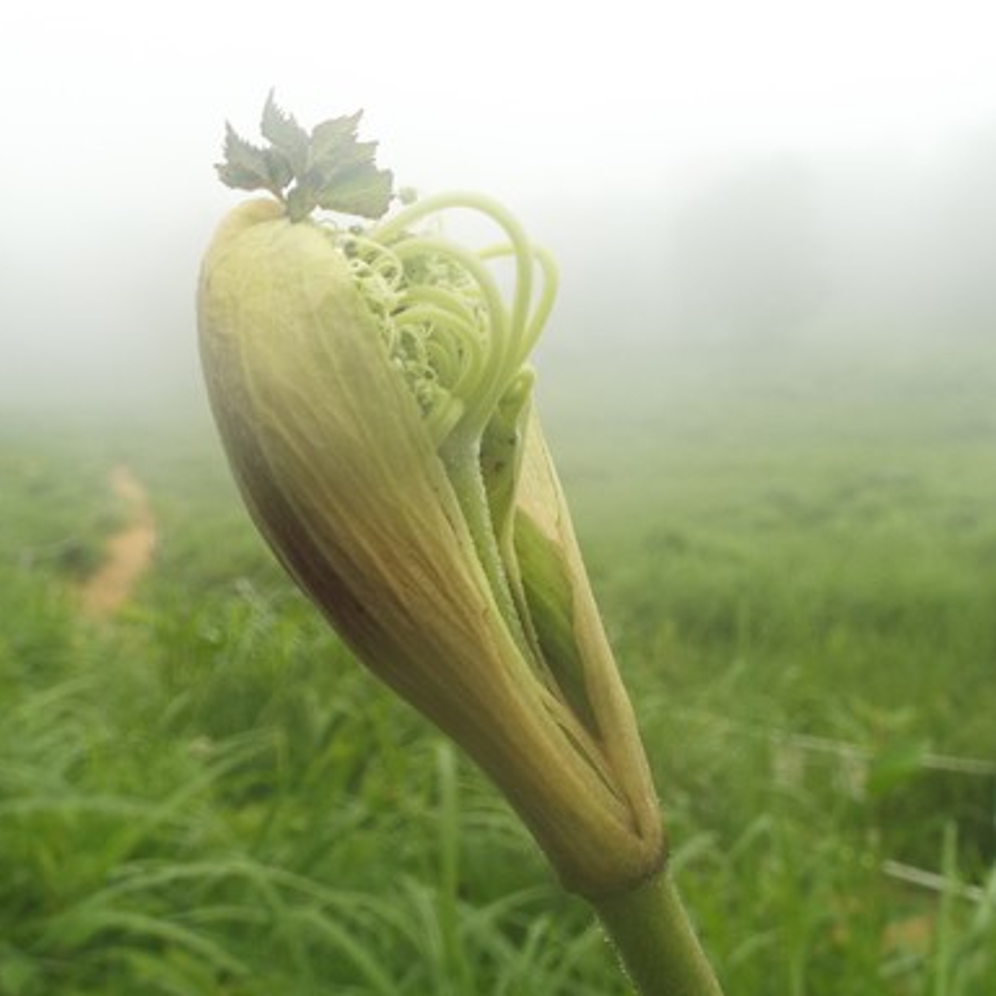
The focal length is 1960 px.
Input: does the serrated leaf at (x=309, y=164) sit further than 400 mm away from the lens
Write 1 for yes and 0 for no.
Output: 0
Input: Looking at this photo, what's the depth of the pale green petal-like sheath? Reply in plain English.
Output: About 256 mm.
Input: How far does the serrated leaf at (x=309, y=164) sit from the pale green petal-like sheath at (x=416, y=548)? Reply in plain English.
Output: About 54 mm apart.
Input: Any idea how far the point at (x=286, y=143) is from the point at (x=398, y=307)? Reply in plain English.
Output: 27 mm or so.
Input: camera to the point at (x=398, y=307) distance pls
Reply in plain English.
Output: Roughly 271 mm from the viewpoint.
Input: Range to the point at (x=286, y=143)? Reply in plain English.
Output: Around 263 mm.
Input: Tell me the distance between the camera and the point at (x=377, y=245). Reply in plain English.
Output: It's roughly 266 mm from the lens.
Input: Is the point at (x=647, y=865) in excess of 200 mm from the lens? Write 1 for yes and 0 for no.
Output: 1
